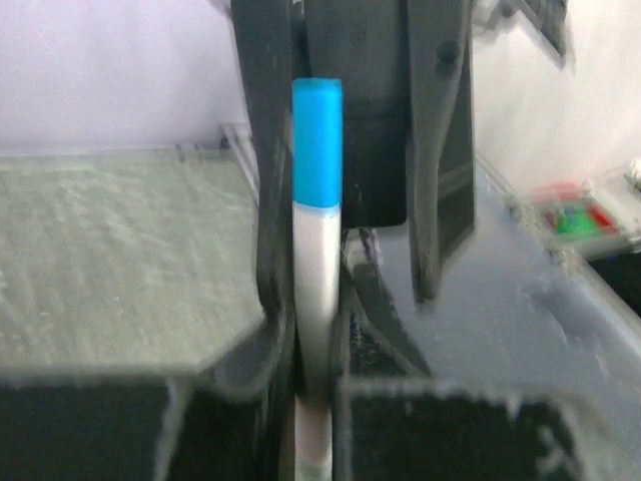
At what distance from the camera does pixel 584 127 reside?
181.4 centimetres

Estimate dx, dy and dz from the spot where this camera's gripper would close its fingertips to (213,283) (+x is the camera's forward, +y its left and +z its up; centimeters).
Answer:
(38.7, 13.1, -3.4)

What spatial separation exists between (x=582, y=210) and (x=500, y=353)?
0.528 m

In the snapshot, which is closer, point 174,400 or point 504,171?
point 174,400

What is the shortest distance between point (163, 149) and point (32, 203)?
0.201m

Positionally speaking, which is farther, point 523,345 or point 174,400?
point 523,345

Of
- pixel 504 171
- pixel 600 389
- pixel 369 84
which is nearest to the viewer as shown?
pixel 369 84

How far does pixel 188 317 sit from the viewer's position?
49.6 centimetres

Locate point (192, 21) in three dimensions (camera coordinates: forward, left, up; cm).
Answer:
(60.9, 17.7, 30.5)

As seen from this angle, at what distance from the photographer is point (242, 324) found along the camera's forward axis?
0.509m

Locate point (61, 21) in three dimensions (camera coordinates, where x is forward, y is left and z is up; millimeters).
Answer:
(548, 321, 272)

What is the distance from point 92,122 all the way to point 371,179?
62.1 centimetres

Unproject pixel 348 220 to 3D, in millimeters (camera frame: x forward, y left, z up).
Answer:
(181, -12, 8)

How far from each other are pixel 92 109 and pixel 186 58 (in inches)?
6.14

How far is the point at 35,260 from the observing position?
0.492 meters

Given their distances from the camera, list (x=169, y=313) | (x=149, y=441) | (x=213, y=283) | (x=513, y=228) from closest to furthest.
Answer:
(x=149, y=441)
(x=169, y=313)
(x=213, y=283)
(x=513, y=228)

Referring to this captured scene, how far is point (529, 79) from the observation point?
135.8 cm

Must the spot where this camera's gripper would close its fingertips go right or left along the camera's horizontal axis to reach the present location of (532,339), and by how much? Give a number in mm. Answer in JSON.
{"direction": "right", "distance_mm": 312}

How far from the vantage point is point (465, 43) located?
0.135m

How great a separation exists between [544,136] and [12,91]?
1.728m

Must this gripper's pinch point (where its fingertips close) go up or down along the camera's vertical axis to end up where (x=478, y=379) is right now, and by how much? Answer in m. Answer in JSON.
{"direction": "down", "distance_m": 0.160}

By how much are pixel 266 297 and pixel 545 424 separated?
0.082 m

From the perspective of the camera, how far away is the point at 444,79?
12.9 centimetres

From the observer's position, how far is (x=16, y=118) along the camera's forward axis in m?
0.610

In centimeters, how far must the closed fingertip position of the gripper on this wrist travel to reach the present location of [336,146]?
6.2

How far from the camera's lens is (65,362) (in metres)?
0.426

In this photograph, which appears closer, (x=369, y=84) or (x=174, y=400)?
(x=174, y=400)
